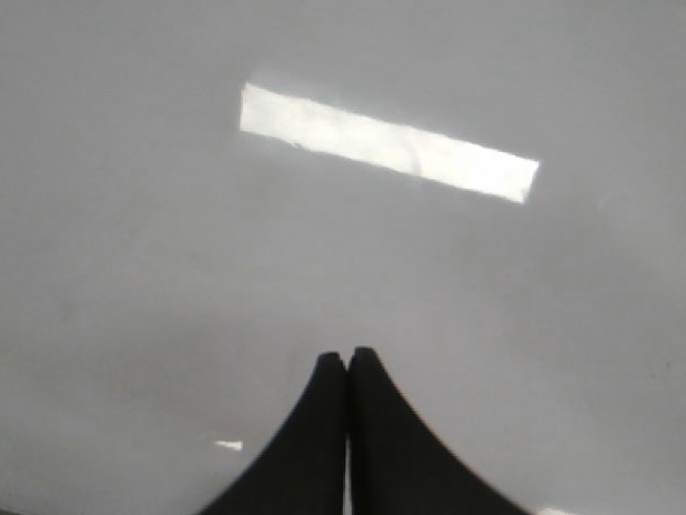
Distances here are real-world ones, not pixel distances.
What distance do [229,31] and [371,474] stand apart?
0.640 feet

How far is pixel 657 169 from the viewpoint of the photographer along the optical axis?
0.226 m

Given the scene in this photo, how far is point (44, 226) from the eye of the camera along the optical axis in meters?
0.192

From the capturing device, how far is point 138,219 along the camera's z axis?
7.73 inches

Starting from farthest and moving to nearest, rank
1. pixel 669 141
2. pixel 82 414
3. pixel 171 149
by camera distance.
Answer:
pixel 669 141
pixel 171 149
pixel 82 414

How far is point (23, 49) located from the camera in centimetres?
20.7

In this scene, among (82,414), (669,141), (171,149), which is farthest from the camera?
(669,141)

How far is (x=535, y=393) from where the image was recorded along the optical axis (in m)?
0.199

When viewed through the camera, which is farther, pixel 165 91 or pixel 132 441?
pixel 165 91

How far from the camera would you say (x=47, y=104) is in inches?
7.98

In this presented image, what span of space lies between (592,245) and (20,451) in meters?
0.216

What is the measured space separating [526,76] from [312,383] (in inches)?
7.25

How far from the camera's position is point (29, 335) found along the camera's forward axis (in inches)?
7.27

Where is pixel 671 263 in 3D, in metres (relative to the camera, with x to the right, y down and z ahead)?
(0.131, 0.002, 0.218)

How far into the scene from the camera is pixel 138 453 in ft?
0.600

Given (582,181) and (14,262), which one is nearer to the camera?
(14,262)

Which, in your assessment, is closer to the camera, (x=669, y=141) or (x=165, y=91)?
(x=165, y=91)

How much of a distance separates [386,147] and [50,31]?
0.137 m

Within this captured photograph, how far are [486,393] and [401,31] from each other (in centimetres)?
15.1

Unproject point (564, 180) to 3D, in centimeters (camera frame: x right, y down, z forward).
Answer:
(9.0, -3.1, 22.1)

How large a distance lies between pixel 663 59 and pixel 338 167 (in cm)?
15.7

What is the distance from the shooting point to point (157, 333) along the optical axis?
0.189 m

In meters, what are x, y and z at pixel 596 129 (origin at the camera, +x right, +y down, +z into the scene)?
(0.106, -0.054, 0.227)
